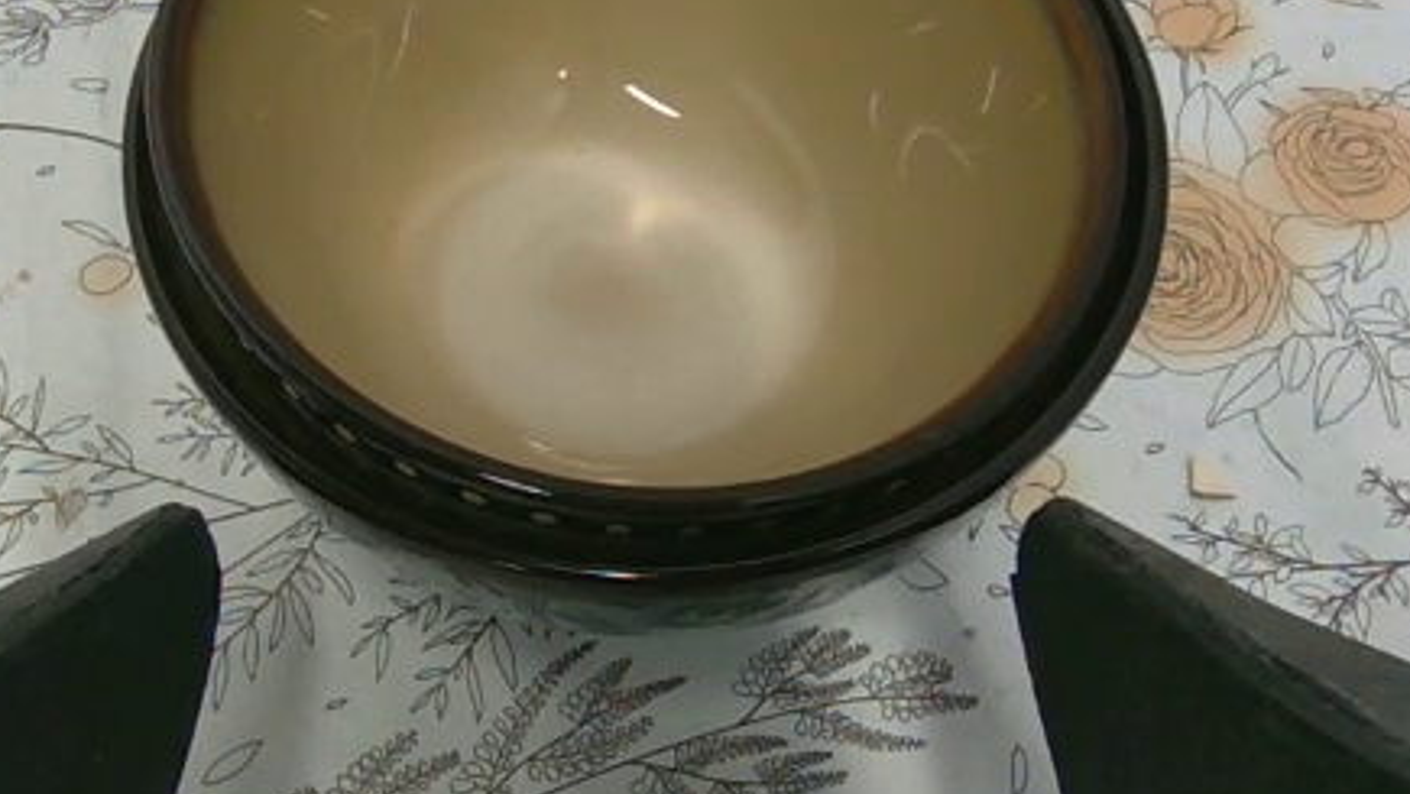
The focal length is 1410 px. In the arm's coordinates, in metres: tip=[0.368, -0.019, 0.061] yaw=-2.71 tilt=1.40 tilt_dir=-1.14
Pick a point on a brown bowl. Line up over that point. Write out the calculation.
Brown bowl: at (649, 105)
Where the gripper would land: (611, 535)
Gap right in the image ≈ 0.005 m
Gap up in the image ≈ 0.081 m
Image right, in the arm's axes = (cos(yaw), sin(yaw)) = (cos(-2.71), sin(-2.71)) = (-0.908, -0.418)
Image up, in the arm's axes = (-sin(yaw), cos(yaw)) = (0.418, -0.908)
Move = gap right × image right + gap up × image up = 0.005 × (-0.908, -0.418) + 0.081 × (0.418, -0.908) = (0.029, -0.076) m
Goal = tip + move = (0.368, -0.019) + (0.029, -0.076) = (0.397, -0.095) m
Length of the move = √(0.029² + (-0.076)²) = 0.081 m
Lined up before moving (within 0.02 m)? 0.081 ≥ 0.02, so no
